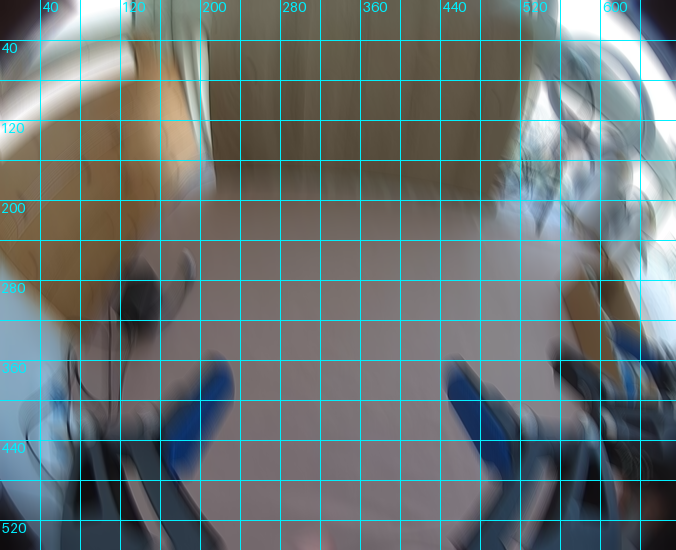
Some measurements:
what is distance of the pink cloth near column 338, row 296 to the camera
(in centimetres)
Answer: 29.5 centimeters
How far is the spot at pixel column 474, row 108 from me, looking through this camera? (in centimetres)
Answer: 32.0 centimeters
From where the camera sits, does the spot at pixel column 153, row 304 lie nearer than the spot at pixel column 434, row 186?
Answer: yes
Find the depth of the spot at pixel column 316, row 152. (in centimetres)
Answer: 40.4 centimeters
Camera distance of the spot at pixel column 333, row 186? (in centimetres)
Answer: 42.9 centimeters
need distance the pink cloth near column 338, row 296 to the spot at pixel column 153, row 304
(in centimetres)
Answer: 22.7 centimeters
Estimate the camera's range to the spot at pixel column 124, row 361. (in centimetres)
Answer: 21.5 centimeters
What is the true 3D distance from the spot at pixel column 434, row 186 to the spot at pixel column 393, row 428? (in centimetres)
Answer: 40.5 centimeters
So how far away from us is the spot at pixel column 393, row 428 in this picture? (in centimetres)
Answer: 21.2 centimeters
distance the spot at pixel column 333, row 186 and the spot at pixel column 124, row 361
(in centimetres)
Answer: 41.3 centimeters
